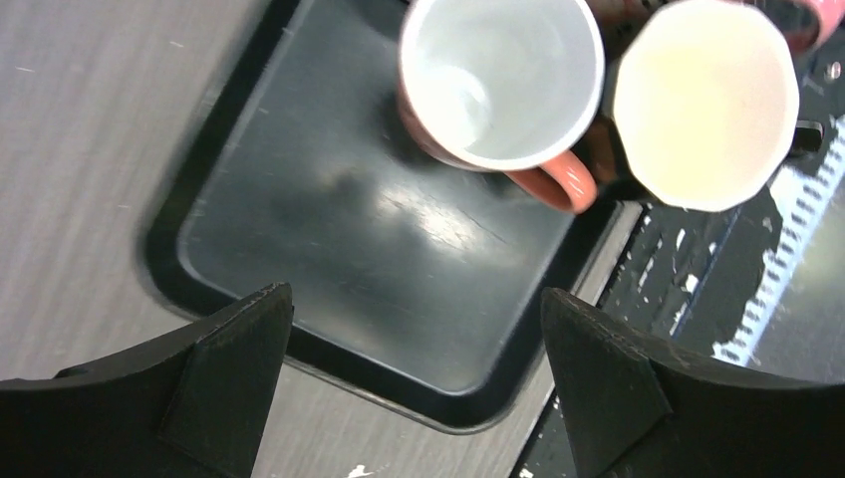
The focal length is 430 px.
Operator: Work out how far left or right the cup near (x=502, y=57) is from the claw.
A: 44 millimetres to the right
B: 44 millimetres to the left
Robot: A
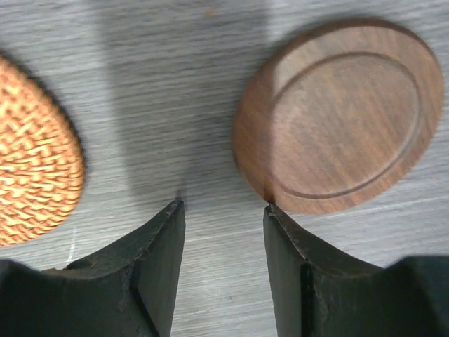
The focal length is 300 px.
Operator: Work out how far left or right the woven orange coaster near (x=10, y=161) is from the claw.
A: 85 millimetres to the right
B: 85 millimetres to the left
Robot: B
